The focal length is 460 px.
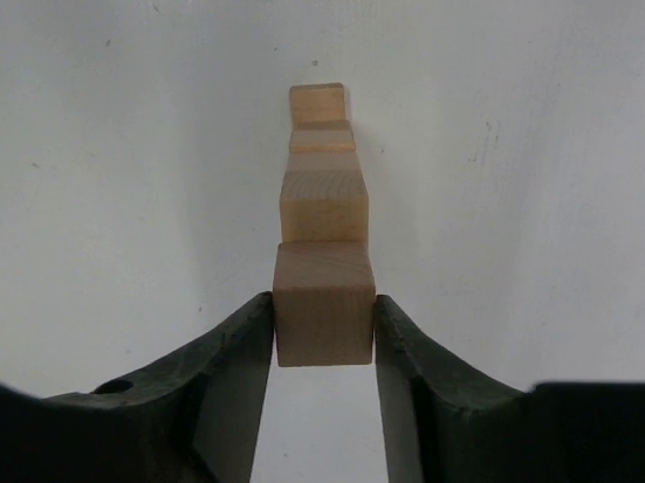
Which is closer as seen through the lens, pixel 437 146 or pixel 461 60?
pixel 461 60

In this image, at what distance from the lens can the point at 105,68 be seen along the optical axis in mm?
258

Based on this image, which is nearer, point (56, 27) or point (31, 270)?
point (56, 27)

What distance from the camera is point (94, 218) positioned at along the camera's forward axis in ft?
0.979

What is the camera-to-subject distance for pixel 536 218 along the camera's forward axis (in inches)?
11.93

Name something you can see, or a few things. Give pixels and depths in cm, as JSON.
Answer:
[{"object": "block", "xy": [324, 287], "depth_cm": 13.4}, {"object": "tower", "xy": [324, 195], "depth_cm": 15.3}]

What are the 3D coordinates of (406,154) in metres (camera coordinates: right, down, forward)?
(0.052, -0.053, 0.282)

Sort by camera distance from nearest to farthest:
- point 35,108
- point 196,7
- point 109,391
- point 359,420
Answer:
point 109,391
point 196,7
point 35,108
point 359,420

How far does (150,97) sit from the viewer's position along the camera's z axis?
266 mm

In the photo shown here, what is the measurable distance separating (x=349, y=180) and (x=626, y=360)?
32.9 centimetres

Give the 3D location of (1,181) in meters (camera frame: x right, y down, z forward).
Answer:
(-0.196, -0.037, 0.287)

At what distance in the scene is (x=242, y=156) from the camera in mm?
282

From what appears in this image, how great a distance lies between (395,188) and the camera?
0.292 metres

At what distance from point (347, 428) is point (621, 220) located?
0.265 m

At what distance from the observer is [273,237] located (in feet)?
1.005

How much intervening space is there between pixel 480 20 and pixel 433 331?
212 millimetres

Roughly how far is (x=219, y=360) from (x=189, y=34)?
0.217 meters

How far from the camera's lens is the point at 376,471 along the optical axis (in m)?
0.413
